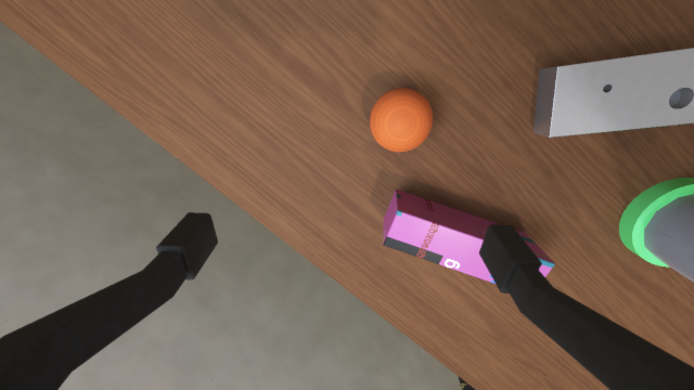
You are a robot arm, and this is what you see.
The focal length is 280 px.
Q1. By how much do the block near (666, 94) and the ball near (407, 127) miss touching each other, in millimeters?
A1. 98 mm

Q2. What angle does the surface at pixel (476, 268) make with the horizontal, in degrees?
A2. 0°

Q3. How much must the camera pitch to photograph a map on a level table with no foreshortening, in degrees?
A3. 22°

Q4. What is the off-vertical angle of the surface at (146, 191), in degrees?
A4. 0°

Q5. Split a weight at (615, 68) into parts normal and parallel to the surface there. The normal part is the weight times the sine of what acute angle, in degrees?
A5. 90°

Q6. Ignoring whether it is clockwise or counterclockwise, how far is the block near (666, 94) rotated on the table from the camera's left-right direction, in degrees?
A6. 8°

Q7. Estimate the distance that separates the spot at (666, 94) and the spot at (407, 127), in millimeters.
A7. 206 mm

